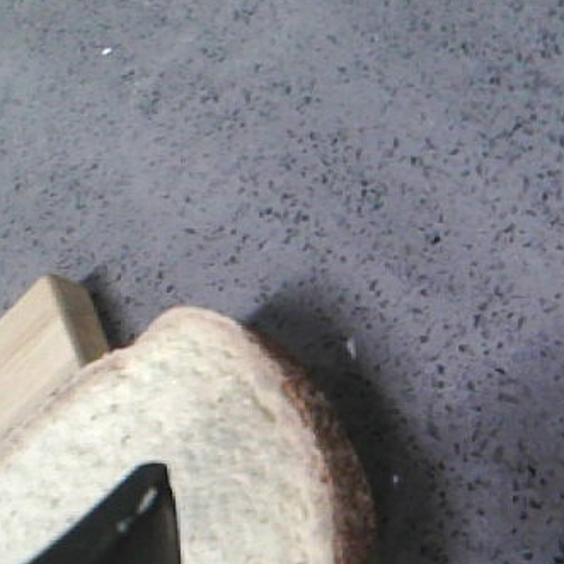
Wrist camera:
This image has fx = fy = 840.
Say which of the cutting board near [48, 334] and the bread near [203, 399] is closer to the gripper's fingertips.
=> The bread.
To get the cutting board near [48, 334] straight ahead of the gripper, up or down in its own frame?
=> Down.
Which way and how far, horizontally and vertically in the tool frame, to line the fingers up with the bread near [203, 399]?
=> 4.4 cm left; 2.3 cm down.
